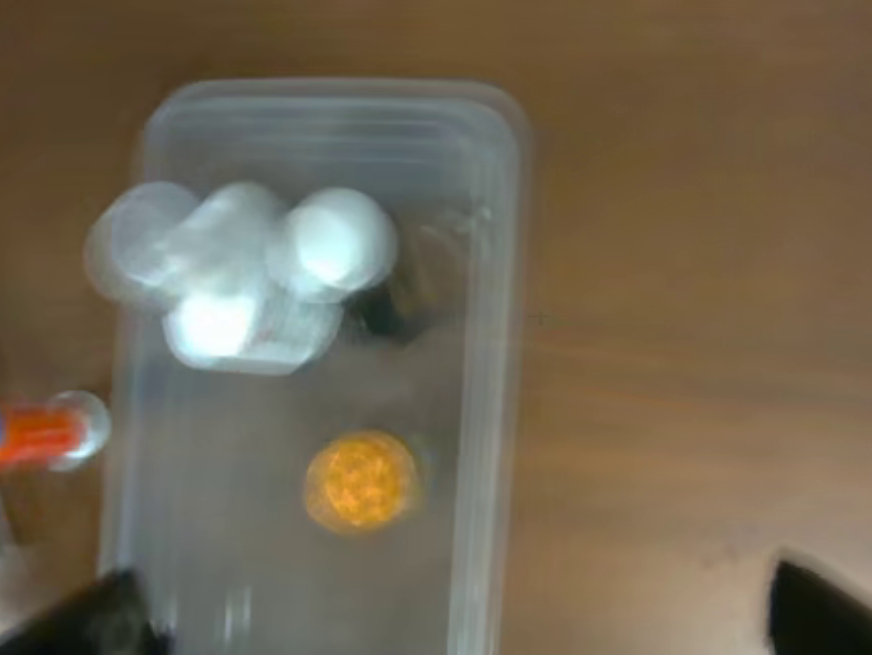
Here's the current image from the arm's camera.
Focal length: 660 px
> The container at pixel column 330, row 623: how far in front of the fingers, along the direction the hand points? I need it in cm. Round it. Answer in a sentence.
The approach depth from the fingertips to the container at pixel column 330, row 623 is about 17 cm.
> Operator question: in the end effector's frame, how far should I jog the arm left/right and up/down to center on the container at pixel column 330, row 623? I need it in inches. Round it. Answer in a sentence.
Aligning the claw with the container at pixel column 330, row 623 in the gripper frame takes 2 in to the left and 7 in down.
